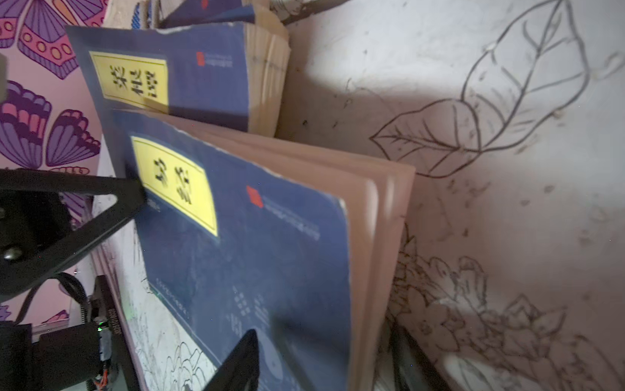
Depth of pixel (172, 390) minus depth of pixel (586, 117)?
Options: 167 mm | 92 mm
Answer:
167 mm
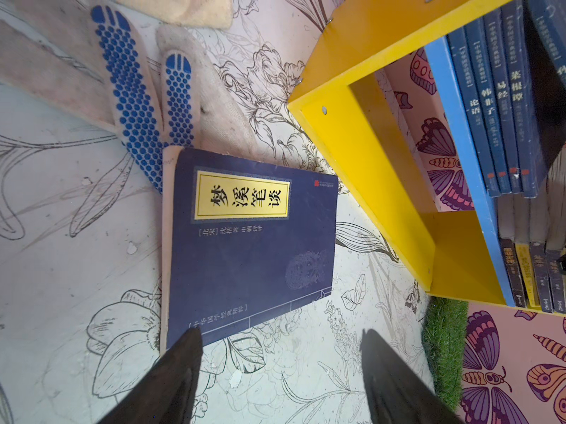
Depth of pixel (311, 373) minus depth of pixel (271, 355)?
Options: 19 mm | 36 mm
Answer:
36 mm
